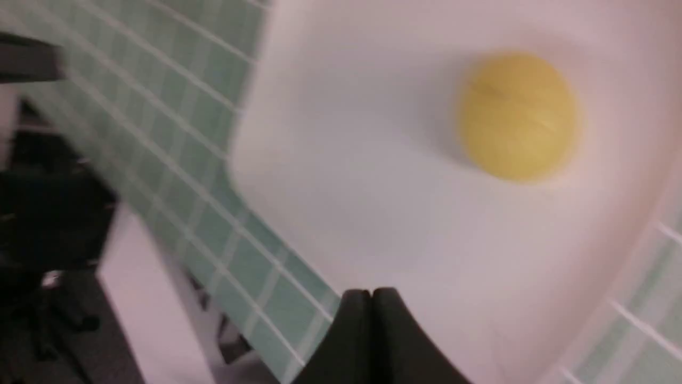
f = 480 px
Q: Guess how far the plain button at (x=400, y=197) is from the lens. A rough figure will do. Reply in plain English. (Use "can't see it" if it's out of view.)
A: can't see it
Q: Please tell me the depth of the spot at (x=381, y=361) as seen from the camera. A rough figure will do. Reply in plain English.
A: About 9 cm from the camera.
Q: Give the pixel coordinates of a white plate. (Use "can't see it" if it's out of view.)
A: (x=373, y=176)
